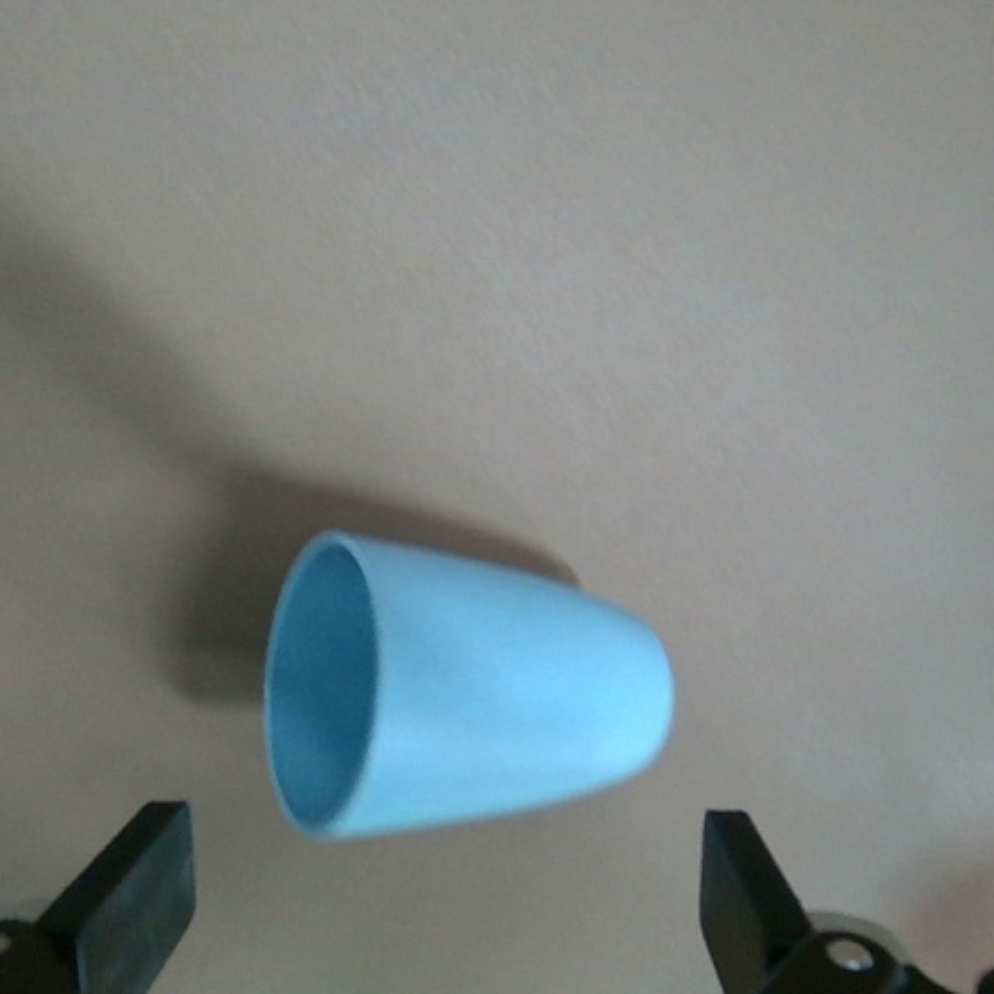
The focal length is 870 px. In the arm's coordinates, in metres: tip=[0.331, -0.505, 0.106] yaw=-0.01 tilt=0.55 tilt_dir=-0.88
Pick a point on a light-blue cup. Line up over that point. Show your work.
Light-blue cup: at (445, 689)
Spot straight below the gripper: (389, 736)
Error right in the image ≈ 0.016 m
Error up in the image ≈ 0.003 m
Image right, in the arm's axes = (cos(yaw), sin(yaw)) = (cos(-0.01), sin(-0.01)) = (1.000, -0.010)
Image up, in the arm's axes = (-sin(yaw), cos(yaw)) = (0.010, 1.000)
Move = error right × image right + error up × image up = 0.016 × (1.000, -0.010) + 0.003 × (0.010, 1.000) = (0.016, 0.003) m
Target = tip + move = (0.331, -0.505) + (0.016, 0.003) = (0.347, -0.502) m
Length of the move = √(0.016² + 0.003²) = 0.016 m
Lined up before moving (within 0.02 m)? 0.016 < 0.02, so yes
